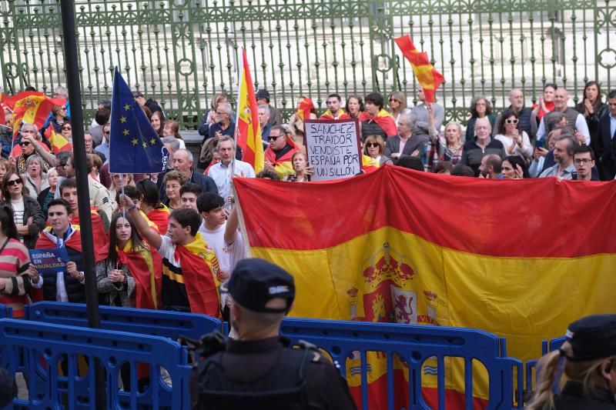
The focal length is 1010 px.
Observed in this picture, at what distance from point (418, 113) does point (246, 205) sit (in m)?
6.52

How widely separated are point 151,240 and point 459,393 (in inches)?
109

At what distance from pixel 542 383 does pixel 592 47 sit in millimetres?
14185

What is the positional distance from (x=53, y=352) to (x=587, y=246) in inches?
142

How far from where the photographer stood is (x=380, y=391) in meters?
6.92

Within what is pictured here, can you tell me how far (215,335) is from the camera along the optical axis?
412 cm

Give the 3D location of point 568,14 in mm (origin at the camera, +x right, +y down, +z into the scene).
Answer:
(4311, -3159, 16750)

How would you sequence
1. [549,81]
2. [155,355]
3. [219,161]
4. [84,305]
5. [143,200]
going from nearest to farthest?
1. [155,355]
2. [84,305]
3. [143,200]
4. [219,161]
5. [549,81]

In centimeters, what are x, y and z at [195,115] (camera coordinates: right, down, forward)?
(-178, -143, 1612)

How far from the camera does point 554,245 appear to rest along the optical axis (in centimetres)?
679

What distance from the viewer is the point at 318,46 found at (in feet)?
55.2

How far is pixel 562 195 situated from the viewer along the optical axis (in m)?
6.81

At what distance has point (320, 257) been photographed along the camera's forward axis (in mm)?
7285

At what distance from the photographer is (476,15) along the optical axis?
1794cm

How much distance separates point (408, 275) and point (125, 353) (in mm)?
2057

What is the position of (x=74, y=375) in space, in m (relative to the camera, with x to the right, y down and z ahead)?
(-1.54, 1.13, 6.69)

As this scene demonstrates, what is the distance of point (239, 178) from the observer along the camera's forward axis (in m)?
7.64

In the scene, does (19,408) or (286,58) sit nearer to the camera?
(19,408)

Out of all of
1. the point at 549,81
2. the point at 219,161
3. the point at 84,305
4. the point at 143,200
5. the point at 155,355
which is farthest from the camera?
the point at 549,81

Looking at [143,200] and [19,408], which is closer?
[19,408]

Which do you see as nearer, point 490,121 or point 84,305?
point 84,305

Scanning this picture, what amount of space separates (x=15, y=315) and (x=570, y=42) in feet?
37.9

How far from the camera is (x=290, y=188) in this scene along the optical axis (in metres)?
7.44
